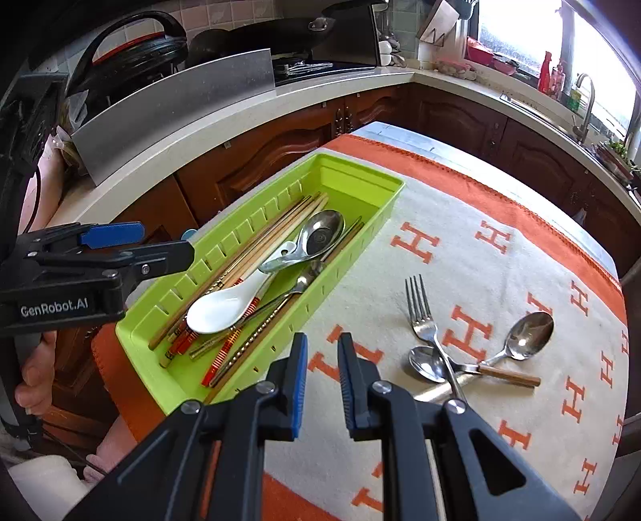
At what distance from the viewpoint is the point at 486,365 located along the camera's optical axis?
162 millimetres

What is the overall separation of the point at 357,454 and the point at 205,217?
38.7 centimetres

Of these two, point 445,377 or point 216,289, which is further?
point 216,289

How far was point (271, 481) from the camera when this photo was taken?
0.127m

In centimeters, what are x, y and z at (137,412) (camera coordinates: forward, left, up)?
(14.8, 16.6, -12.3)

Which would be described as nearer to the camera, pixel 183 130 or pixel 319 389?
pixel 319 389

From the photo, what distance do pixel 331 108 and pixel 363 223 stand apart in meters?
0.360

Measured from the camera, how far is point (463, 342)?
0.184 m

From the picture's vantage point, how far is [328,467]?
0.442ft

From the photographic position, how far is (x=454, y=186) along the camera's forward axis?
1.028 feet

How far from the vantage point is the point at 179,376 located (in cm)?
17.2

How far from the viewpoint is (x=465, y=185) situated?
1.036ft

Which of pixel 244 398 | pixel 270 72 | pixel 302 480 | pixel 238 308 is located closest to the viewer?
pixel 244 398

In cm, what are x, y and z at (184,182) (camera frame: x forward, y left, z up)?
(29.9, 20.1, 13.8)

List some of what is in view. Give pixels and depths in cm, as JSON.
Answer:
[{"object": "fork", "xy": [420, 316], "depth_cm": 19.9}, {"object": "large metal spoon", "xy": [322, 236], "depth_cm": 25.0}, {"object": "smaller spoon", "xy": [426, 362], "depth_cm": 17.0}, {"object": "white ceramic spoon", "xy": [216, 308], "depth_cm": 19.3}, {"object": "wooden-handled spoon", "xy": [529, 334], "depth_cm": 16.3}, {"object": "green tray", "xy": [360, 168], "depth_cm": 26.2}]

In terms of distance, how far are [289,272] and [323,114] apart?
15.66 inches

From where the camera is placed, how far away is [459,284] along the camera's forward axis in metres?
0.218

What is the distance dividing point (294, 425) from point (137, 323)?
18.3cm
